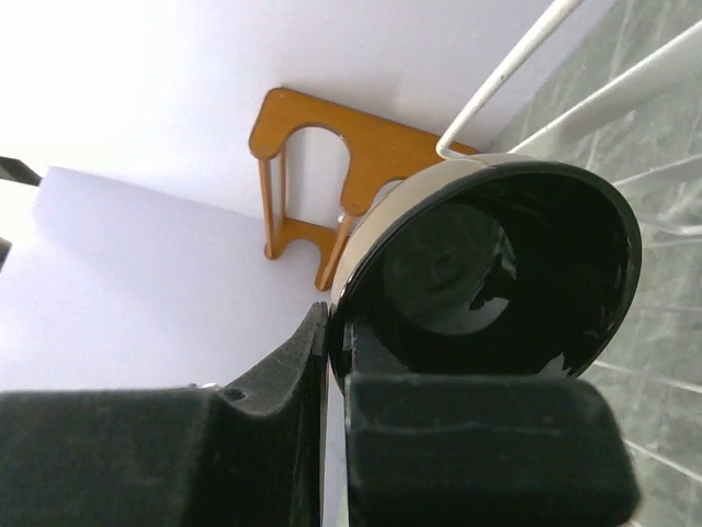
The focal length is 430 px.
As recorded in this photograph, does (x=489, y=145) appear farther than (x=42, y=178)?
No

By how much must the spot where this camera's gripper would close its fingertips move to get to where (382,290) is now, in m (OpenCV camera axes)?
(0.012, -0.005, 0.024)

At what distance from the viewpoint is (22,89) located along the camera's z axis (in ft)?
2.335

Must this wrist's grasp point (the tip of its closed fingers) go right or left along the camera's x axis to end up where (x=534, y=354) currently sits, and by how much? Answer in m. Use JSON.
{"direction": "right", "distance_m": 0.073}

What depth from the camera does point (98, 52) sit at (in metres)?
0.579

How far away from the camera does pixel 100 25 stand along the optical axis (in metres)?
0.530

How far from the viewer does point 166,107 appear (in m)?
0.676

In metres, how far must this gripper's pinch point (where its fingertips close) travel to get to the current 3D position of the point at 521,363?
0.076

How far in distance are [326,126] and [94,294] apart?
0.714m

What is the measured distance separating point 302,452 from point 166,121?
2.567 feet

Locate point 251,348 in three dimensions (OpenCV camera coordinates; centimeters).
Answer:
(-24.6, 20.1, 98.4)

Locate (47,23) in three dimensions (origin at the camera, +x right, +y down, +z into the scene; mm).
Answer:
(-397, -302, 545)

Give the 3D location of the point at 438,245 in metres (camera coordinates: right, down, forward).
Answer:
(0.031, -0.006, 0.172)

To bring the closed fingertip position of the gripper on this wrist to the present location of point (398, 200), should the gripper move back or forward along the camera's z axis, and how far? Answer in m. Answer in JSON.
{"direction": "back", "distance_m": 0.022}

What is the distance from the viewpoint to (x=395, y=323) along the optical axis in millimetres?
180

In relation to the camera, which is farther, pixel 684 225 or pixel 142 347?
pixel 142 347

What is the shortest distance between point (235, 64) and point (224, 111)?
122mm

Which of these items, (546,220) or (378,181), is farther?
(378,181)

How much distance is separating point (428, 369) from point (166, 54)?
1.853ft

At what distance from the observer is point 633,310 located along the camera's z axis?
0.803ft

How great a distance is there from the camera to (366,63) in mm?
500

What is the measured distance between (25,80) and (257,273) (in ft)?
1.809

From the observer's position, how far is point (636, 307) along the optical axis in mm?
241

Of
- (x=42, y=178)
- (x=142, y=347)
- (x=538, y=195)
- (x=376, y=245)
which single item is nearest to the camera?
(x=376, y=245)

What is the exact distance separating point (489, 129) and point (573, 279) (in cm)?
44.5

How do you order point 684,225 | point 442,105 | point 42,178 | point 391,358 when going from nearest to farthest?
1. point 391,358
2. point 684,225
3. point 442,105
4. point 42,178

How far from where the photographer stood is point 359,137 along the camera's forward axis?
582mm
